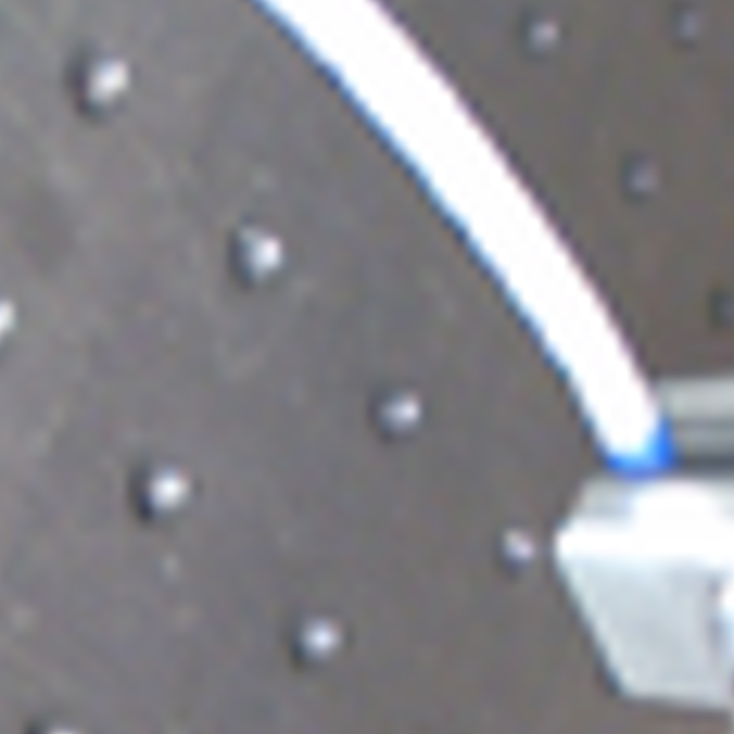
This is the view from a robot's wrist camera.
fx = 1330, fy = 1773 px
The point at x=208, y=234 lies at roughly 14.9 cm from the camera.
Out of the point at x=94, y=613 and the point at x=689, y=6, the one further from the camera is the point at x=689, y=6.
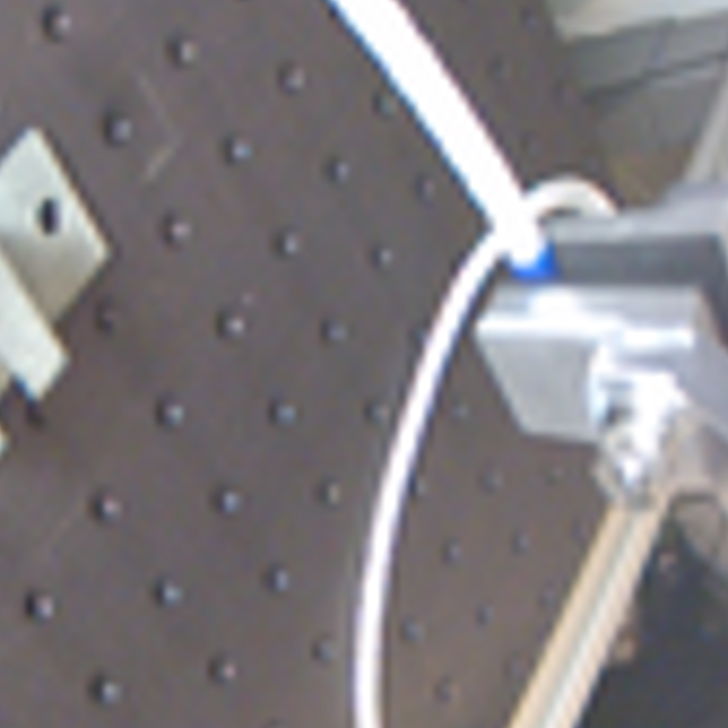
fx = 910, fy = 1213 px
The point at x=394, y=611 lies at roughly 27.5 cm from the camera.
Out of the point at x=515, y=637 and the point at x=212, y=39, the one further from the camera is the point at x=515, y=637.
